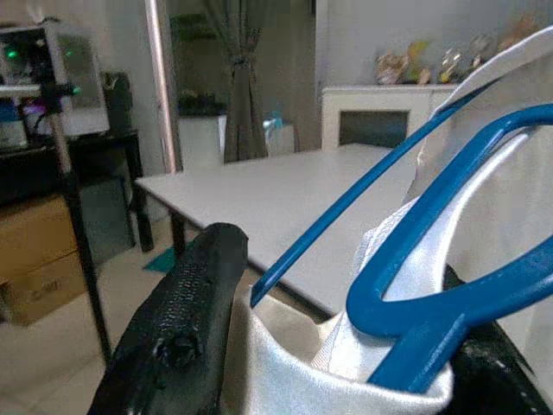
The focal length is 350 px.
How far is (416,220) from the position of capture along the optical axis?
0.08 meters

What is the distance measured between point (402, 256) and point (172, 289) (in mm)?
48

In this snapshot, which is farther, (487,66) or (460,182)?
(487,66)

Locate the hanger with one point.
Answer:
[429, 314]

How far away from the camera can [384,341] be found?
0.06m

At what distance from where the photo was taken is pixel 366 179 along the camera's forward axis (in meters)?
0.14

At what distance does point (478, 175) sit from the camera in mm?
86

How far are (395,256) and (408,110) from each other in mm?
1158

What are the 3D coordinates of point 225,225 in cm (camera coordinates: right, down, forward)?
(-1.4, 0.6, 9.7)

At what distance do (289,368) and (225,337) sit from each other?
13mm

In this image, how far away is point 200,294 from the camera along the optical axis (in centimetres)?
6.7

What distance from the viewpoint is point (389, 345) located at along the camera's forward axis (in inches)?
2.47

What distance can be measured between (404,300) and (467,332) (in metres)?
0.01

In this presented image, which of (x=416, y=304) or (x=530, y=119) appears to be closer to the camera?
(x=416, y=304)

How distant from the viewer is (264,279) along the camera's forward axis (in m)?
0.11

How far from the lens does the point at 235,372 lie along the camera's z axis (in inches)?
2.88

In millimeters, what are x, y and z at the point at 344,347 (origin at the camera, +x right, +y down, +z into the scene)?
(13, 29, 70)

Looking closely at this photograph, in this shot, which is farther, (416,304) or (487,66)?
(487,66)
